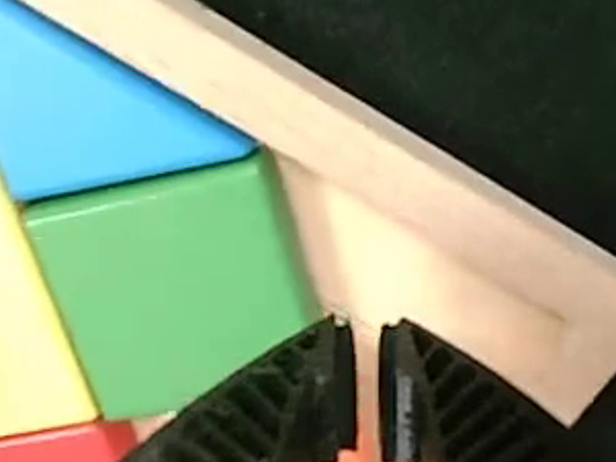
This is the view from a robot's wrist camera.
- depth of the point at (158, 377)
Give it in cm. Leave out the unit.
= 15.1
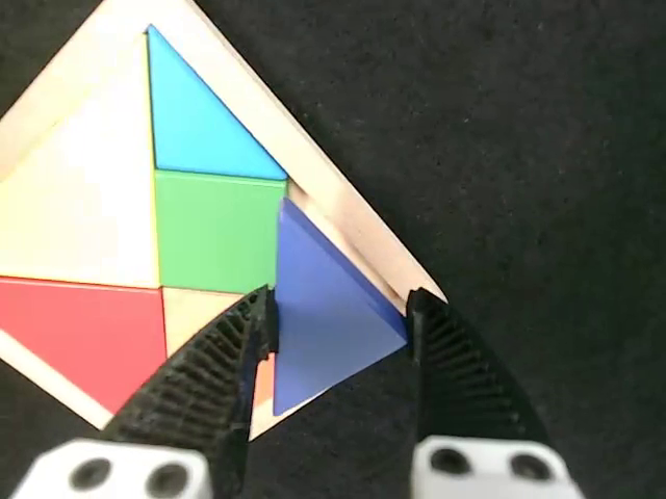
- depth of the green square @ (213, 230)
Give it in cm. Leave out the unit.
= 14.1
